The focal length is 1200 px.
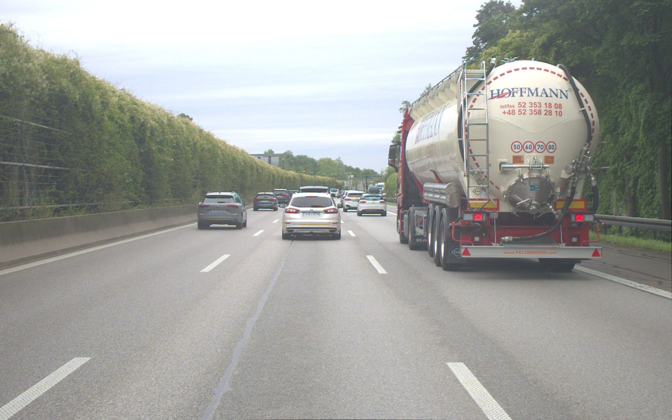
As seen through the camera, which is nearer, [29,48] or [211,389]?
[211,389]

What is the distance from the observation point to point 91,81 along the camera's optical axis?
3315cm

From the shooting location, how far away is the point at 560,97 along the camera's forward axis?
757 inches

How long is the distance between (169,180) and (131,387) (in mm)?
39920

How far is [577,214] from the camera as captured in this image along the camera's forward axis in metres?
19.5

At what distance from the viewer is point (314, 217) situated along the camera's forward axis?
35.4m

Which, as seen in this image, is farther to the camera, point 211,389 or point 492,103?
point 492,103

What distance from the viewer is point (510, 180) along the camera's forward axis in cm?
1948

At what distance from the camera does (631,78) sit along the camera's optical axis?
40433 millimetres

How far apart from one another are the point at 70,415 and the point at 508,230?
1253cm

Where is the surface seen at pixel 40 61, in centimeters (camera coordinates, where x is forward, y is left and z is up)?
(2785, 681, 332)

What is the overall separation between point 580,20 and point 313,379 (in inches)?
1285

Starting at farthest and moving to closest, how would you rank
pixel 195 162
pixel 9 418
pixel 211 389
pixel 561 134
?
pixel 195 162 > pixel 561 134 > pixel 211 389 > pixel 9 418

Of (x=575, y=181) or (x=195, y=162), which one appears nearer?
(x=575, y=181)

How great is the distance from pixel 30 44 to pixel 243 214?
19.5m

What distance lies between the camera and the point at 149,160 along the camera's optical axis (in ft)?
143

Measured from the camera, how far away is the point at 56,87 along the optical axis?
2850 cm

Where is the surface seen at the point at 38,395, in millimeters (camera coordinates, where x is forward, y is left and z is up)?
(8814, 2168, -1385)

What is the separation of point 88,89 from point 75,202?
3039 millimetres

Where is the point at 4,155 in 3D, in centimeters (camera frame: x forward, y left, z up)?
(2531, 695, 105)

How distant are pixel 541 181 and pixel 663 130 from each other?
19500 mm

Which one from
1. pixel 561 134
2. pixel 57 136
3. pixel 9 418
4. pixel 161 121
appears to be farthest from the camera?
pixel 161 121

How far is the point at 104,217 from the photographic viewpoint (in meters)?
33.5
